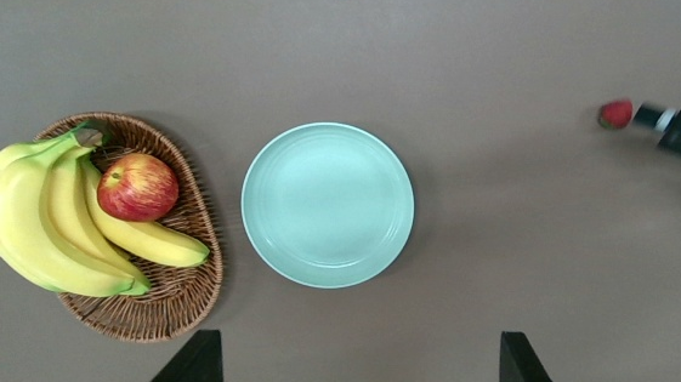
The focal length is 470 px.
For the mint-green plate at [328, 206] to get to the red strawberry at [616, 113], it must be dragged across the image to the right.
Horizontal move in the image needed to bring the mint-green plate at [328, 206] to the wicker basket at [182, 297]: left.
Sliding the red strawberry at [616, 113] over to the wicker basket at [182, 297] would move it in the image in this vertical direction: down.
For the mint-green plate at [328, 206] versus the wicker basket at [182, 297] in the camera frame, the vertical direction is up.
